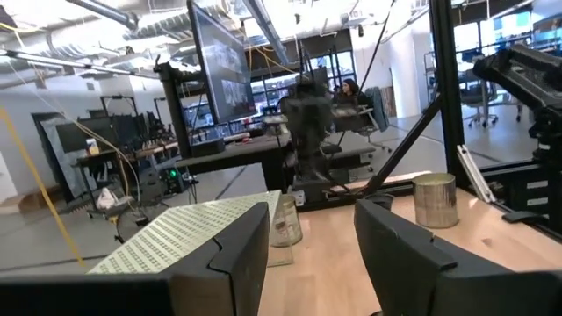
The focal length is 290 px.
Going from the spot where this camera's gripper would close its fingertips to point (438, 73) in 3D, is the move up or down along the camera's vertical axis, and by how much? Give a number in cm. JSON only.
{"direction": "up", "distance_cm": 23.0}

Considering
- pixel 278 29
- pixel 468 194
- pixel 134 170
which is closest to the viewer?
pixel 468 194

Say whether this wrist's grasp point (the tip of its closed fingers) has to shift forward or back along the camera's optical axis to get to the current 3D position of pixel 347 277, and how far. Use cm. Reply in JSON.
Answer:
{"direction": "forward", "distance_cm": 34.3}

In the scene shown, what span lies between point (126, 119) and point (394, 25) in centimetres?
482.2

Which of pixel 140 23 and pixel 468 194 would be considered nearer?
pixel 468 194

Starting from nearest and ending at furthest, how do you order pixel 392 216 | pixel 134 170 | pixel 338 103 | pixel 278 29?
pixel 392 216
pixel 338 103
pixel 134 170
pixel 278 29

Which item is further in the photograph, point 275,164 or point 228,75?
point 228,75

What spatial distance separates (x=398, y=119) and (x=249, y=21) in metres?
3.168

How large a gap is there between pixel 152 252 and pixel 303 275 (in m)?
0.250

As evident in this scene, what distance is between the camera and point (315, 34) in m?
5.039

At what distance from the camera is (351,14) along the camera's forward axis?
16.062 ft

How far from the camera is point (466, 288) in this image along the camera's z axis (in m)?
0.050

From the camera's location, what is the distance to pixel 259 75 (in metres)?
4.889

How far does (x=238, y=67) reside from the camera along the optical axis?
4.644 ft

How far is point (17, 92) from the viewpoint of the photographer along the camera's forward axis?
442.6 cm

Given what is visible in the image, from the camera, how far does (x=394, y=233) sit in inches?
2.99

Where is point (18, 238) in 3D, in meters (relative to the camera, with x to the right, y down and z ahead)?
(-3.555, 1.039, 3.772)

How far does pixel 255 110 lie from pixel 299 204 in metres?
0.932

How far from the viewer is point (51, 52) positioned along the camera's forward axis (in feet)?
13.858

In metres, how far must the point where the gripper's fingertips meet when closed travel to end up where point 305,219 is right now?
0.618

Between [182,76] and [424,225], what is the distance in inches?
41.06

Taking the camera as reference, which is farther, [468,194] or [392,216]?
[468,194]

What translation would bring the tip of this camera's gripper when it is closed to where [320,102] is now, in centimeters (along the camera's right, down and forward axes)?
(5.8, -12.5, 40.6)

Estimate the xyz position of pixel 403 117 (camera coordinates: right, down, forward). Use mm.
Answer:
(2224, -808, 5243)

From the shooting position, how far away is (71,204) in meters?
4.527

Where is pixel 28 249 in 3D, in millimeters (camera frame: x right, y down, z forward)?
(-2941, 1027, 3247)

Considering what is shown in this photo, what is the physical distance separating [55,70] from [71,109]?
2.179 feet
